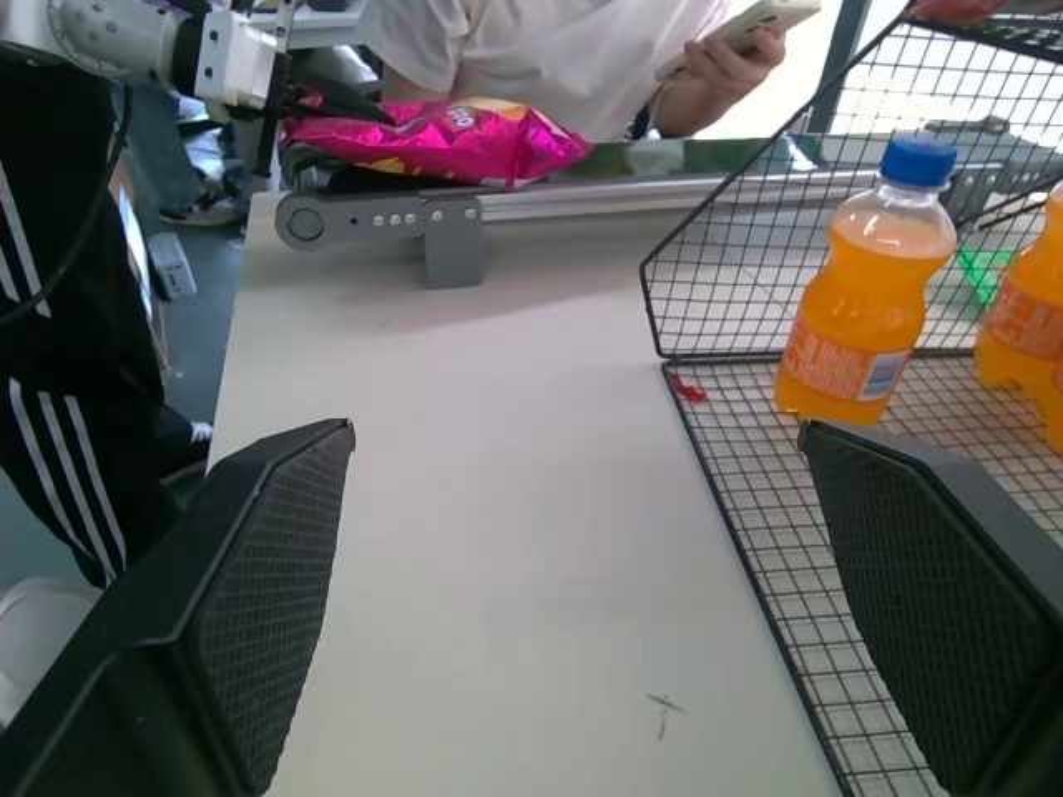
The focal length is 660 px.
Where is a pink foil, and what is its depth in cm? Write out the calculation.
Position in the image: (477, 141)
Edges: (288, 121), (587, 153)
Size in pixels = sqrt((587 - 288)**2 + (153 - 121)**2) = 301 px
True size ~ 21.4 cm
Depth = focal length * true size / size in pixels = 660 * 21.4 / 301 = 46.9 cm
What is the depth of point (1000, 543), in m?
0.063
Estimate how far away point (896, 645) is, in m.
0.077
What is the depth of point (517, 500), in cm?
33.1
